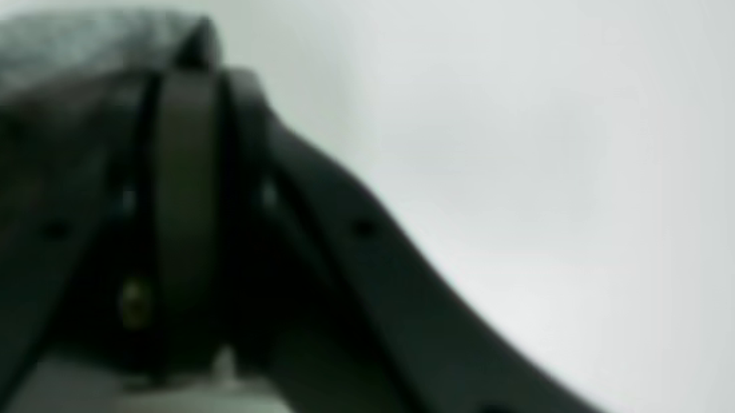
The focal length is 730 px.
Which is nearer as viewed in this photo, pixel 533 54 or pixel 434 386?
pixel 434 386

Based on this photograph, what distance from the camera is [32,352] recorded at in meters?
0.064

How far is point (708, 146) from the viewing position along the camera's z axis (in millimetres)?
234

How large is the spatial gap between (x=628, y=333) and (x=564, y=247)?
1.16 inches

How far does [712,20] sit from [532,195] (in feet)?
0.258

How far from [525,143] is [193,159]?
0.439 ft

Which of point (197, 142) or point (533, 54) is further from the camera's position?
point (533, 54)

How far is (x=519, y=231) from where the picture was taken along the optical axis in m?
0.211

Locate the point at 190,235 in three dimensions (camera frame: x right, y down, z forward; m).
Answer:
(-0.023, 0.004, 0.095)

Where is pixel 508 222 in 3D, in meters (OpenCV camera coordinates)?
(0.036, 0.004, 0.210)

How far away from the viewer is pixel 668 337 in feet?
0.739

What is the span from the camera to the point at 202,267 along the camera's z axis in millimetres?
96

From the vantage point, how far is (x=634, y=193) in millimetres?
224

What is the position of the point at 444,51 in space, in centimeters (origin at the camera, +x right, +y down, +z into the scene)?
(2.0, -4.2, 20.6)

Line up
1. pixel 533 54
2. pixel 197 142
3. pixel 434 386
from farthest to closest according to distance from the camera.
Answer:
pixel 533 54 > pixel 197 142 > pixel 434 386

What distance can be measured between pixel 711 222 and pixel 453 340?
0.183 meters

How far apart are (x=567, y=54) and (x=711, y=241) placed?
67 mm

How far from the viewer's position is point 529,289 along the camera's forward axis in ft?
0.694

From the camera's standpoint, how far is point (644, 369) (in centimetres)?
22.2

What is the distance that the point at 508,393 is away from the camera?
0.218 ft

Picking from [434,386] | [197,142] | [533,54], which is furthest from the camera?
[533,54]

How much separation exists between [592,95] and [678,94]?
28mm
